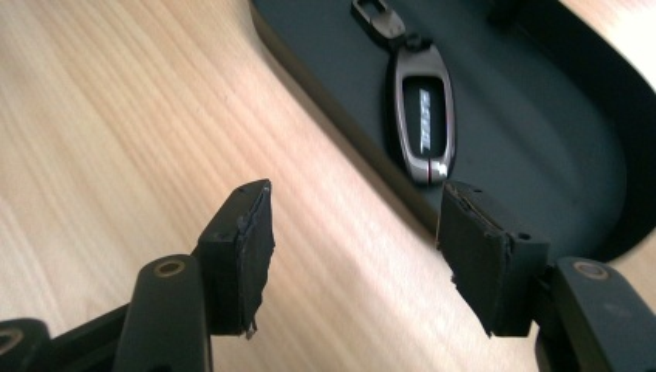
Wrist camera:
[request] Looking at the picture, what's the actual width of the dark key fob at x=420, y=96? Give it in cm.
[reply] Roughly 3.9 cm.
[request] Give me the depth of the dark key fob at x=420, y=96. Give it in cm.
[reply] I'd say 20.1 cm.
